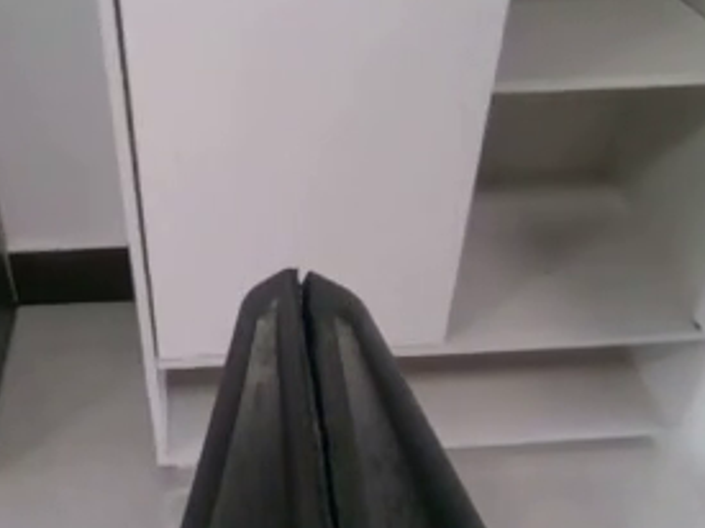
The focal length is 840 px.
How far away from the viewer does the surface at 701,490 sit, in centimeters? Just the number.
82.3

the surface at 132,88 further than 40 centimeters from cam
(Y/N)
Y

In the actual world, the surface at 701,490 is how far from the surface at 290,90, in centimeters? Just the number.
55.0

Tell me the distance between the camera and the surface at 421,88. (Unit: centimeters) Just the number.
60.2

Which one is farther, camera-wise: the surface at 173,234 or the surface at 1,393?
surface at 1,393

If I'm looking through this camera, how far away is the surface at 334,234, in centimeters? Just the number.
65.5

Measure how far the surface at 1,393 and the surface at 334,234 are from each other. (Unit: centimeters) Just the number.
42.8

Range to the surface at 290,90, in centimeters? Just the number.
58.3

